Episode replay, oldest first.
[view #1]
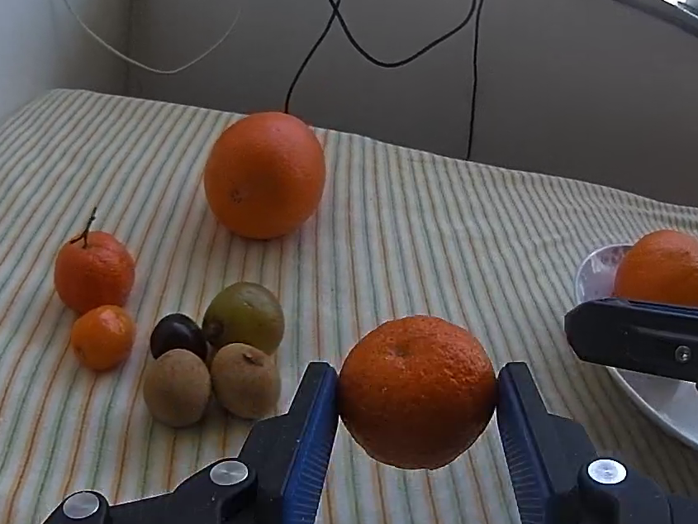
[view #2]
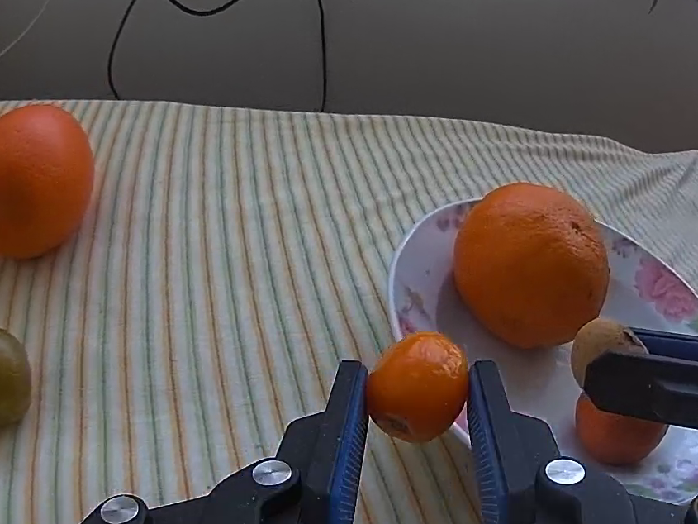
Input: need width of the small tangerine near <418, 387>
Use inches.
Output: Around 0.9 inches
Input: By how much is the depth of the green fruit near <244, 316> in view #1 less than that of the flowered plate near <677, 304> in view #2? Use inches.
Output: 2.4 inches
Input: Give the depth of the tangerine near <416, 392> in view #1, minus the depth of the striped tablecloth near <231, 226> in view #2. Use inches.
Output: -5.1 inches
